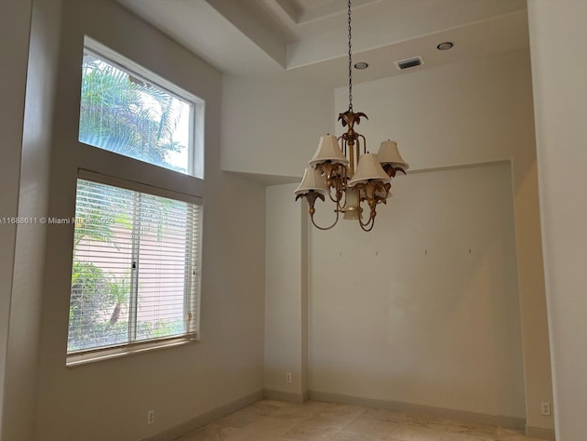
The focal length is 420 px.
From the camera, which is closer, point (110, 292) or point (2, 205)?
point (2, 205)

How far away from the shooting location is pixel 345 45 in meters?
4.23

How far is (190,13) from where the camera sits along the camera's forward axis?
3.62 metres

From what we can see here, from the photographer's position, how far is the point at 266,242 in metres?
5.39

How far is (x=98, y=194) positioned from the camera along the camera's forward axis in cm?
329

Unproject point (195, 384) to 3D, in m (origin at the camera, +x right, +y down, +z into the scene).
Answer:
(-0.96, 1.61, 4.14)

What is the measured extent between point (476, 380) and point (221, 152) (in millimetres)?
3583

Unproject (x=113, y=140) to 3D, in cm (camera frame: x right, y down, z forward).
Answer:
(-149, -66, 350)

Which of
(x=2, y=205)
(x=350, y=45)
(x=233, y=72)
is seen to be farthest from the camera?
(x=233, y=72)

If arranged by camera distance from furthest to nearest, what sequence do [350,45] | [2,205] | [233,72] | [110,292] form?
[233,72] > [350,45] > [110,292] > [2,205]

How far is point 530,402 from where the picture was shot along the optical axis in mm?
3870

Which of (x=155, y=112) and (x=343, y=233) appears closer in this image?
(x=155, y=112)

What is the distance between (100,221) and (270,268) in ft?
8.06

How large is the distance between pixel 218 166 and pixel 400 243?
220 cm

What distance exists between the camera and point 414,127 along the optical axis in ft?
15.0

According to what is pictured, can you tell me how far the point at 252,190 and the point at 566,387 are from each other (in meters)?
4.18

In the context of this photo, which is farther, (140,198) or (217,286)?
(217,286)

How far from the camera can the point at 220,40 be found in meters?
4.04

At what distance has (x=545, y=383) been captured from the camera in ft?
12.6

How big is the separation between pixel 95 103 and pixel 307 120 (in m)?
2.36

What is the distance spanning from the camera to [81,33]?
3166mm

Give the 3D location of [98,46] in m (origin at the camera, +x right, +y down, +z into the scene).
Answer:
(-1.55, -1.38, 3.35)

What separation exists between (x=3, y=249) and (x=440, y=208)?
3963mm
